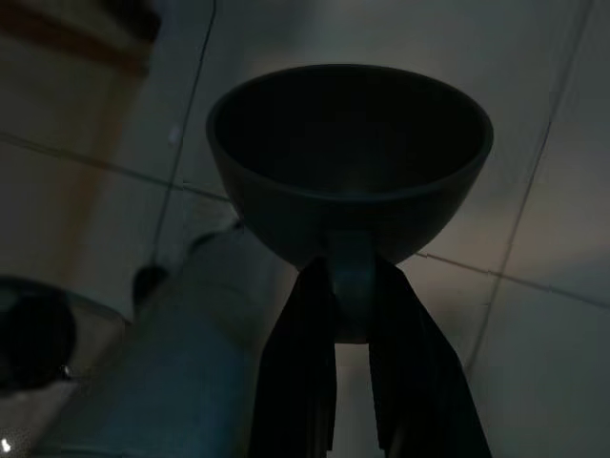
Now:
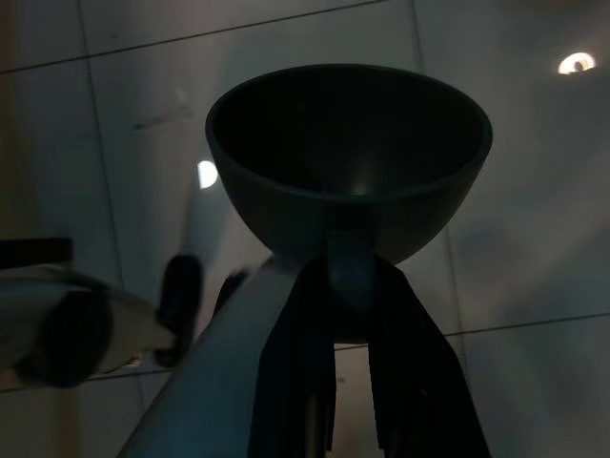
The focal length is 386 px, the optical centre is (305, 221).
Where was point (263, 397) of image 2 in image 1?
on the gripper
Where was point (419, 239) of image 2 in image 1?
on the gripper
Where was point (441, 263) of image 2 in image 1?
[508, 227]
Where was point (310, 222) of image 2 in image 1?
on the gripper
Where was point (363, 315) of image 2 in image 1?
on the gripper
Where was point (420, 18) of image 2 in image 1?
out of view
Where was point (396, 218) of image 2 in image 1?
on the gripper
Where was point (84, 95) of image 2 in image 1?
out of view
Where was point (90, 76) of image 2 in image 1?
out of view
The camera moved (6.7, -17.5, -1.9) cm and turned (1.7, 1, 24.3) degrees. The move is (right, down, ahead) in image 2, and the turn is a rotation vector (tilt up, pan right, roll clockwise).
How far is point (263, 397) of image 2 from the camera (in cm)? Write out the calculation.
In image 1: it moves with the camera, so can't triangulate
Depth by eye ≈ 6.7 cm
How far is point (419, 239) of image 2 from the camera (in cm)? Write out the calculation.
In image 1: it moves with the camera, so can't triangulate
Depth by eye ≈ 11.7 cm
